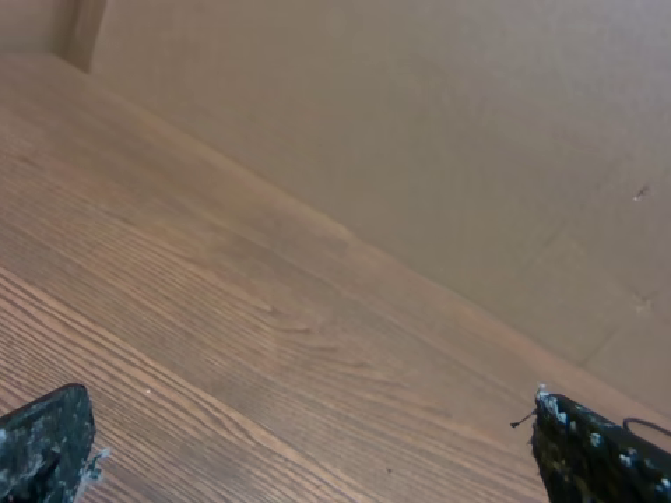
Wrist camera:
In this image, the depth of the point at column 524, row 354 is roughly 0.573 meters.
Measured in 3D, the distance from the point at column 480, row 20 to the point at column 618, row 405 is 0.501 meters.
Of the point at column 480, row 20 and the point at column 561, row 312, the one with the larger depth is the point at column 561, row 312.
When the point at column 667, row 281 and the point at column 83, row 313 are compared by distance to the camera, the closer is the point at column 83, row 313.
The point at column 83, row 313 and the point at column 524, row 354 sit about 0.497 meters from each other.
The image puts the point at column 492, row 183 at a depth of 0.576 meters.
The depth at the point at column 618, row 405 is 0.583 meters.
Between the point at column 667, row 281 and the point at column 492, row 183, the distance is 0.249 meters.
